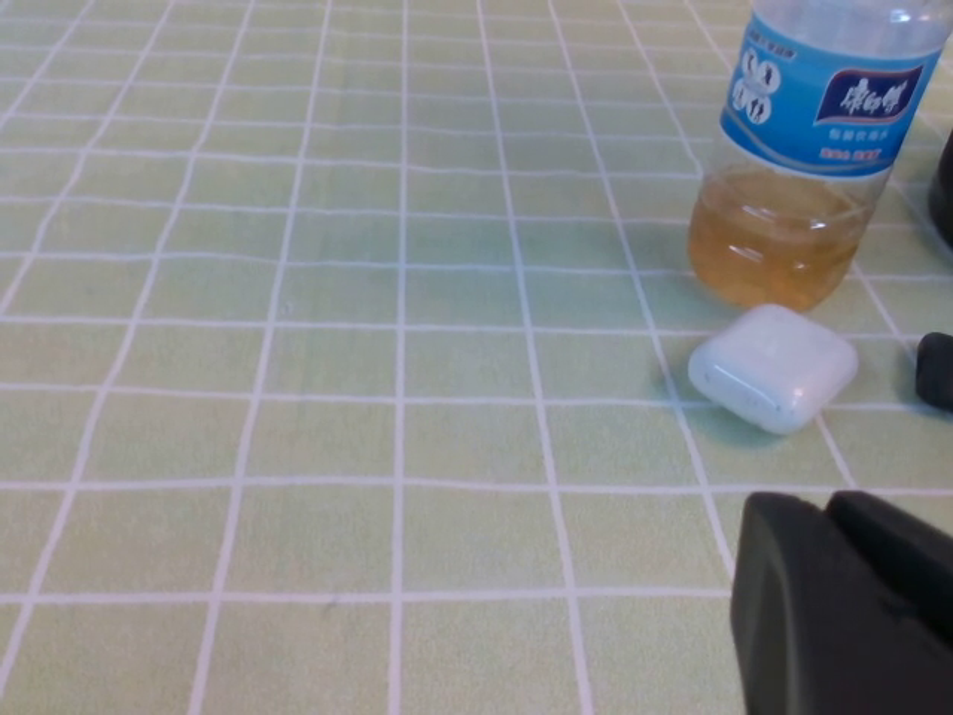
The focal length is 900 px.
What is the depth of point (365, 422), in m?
0.292
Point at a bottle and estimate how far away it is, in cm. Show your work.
Location: (831, 73)
Edge pixels: (721, 116), (891, 167)
Size in the image = sqrt((891 - 721)^2 + (167 - 116)^2) = 177 px
Physical size: about 5.9 cm
Distance from the camera = focal length * physical size / size in the image = 900 * 5.9 / 177 = 30.0 cm
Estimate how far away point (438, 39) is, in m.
0.528
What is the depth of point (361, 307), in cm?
33.5
